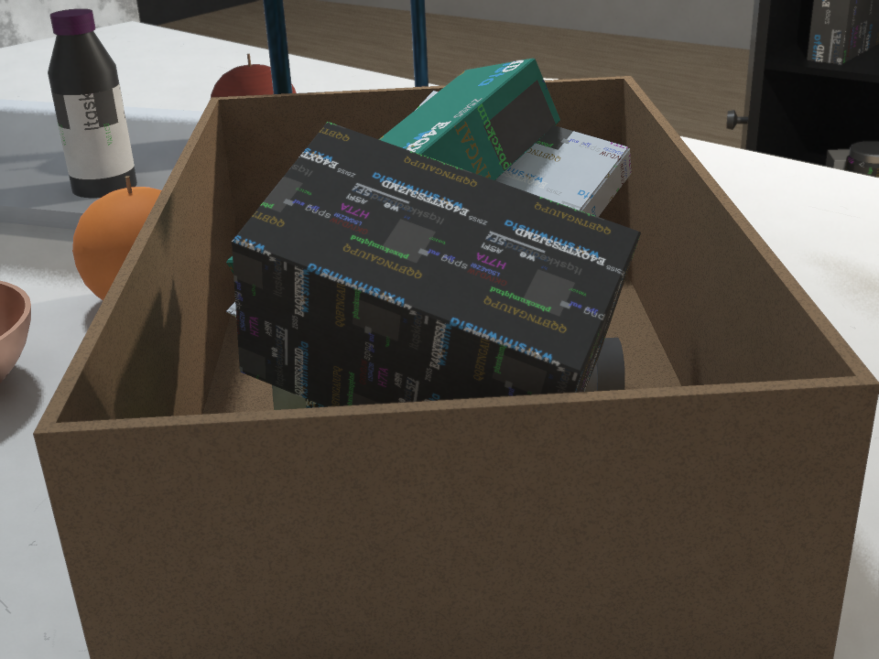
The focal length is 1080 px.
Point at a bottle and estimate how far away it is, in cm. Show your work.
Position in the image: (89, 107)
Edges: (55, 109), (121, 95)
Size in the image = √((121 - 55)² + (109 - 95)²) = 67 px
Actual size ≈ 4.8 cm
Distance = focal length · actual size / size in the image = 1080 · 4.8 / 67 = 77.4 cm
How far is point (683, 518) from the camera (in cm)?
35.4
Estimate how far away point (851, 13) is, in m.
1.70
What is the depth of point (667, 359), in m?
0.59
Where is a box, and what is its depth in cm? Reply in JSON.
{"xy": [419, 281], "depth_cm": 35.4}
